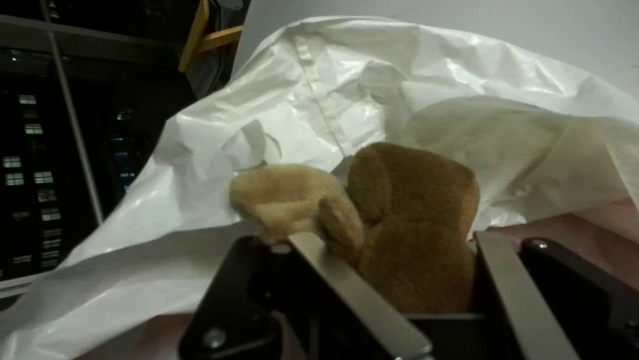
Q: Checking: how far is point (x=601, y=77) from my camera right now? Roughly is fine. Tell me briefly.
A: From the lens, point (x=601, y=77) is about 0.2 m away.
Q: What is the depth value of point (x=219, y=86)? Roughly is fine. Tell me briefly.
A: Point (x=219, y=86) sits 1.8 m from the camera.
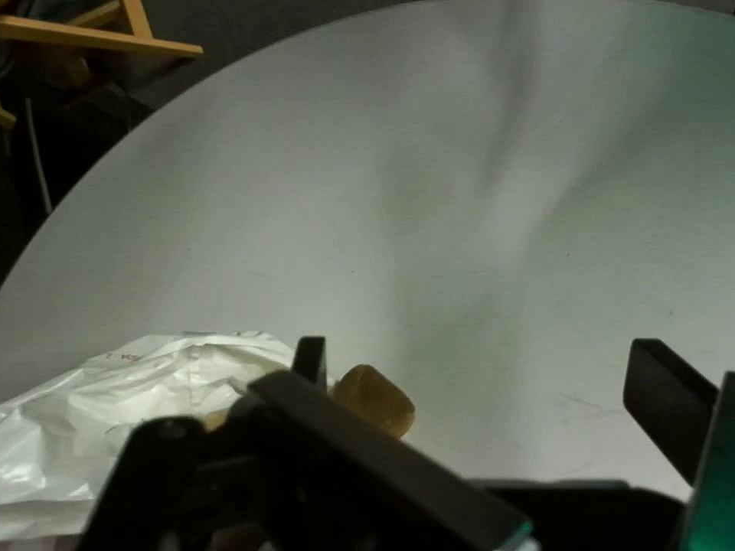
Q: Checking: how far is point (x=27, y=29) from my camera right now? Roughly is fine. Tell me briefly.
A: From the lens, point (x=27, y=29) is about 1.5 m away.
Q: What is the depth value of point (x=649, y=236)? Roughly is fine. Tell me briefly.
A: Point (x=649, y=236) sits 0.3 m from the camera.
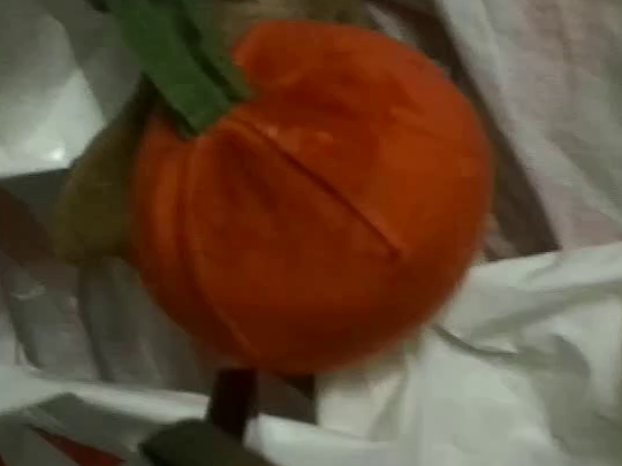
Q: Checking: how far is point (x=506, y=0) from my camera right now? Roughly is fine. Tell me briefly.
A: From the lens, point (x=506, y=0) is about 0.2 m away.
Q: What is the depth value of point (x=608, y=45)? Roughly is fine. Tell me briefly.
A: Point (x=608, y=45) sits 0.2 m from the camera.
